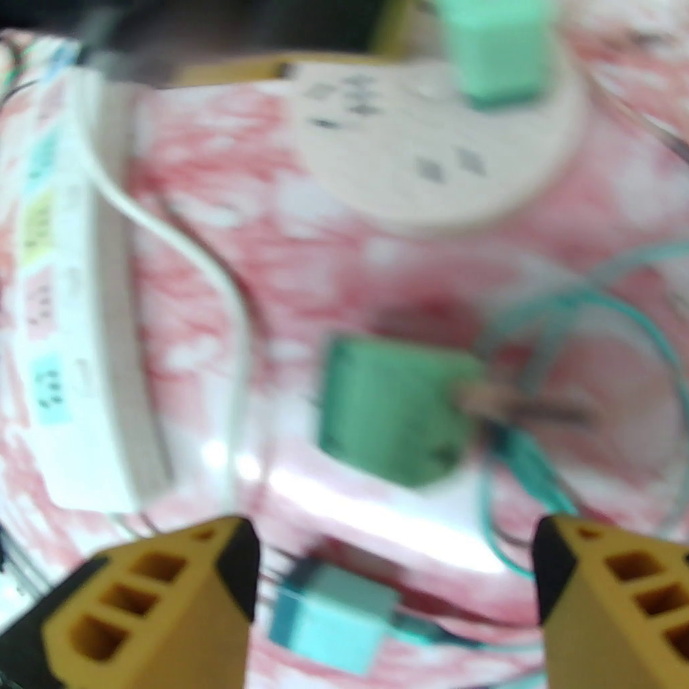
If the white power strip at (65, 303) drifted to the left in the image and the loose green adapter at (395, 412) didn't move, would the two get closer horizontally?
No.

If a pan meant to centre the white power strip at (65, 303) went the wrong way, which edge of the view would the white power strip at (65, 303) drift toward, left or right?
Left.

